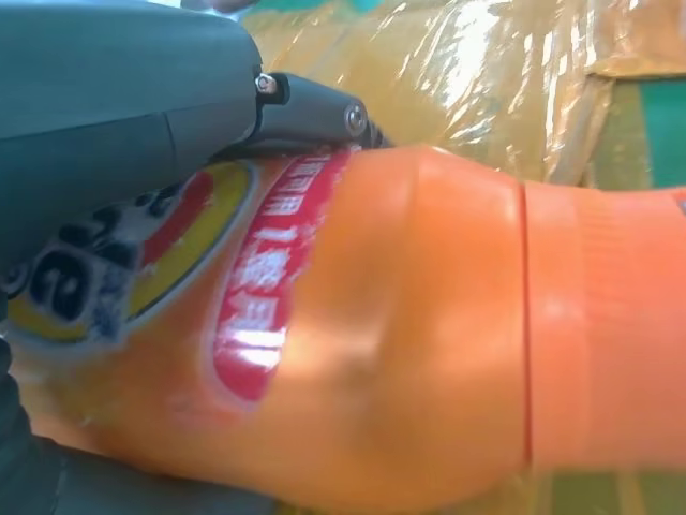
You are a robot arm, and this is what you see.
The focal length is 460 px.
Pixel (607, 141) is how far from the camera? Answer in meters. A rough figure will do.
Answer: 0.18 m.
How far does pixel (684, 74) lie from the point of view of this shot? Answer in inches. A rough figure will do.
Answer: 7 in.
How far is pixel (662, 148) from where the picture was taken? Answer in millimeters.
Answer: 171 mm.
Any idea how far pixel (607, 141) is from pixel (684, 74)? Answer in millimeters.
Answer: 46 mm.
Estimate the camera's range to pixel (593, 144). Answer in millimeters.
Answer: 178 mm.
